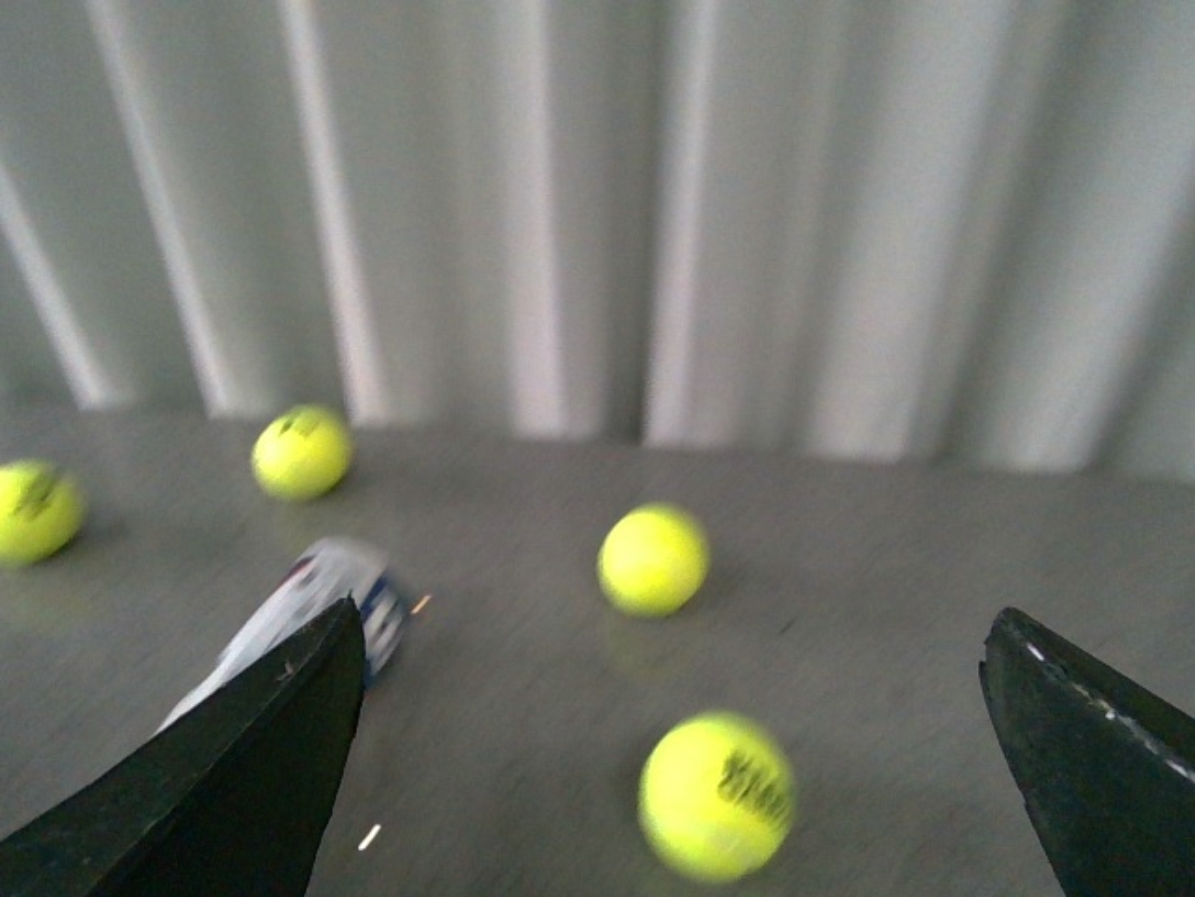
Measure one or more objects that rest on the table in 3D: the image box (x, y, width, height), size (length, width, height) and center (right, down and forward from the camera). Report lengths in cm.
yellow tennis ball: [639, 712, 156, 170]; [6.0, 5.5, 6.7]; [5.4, 16.7, 33.5] cm

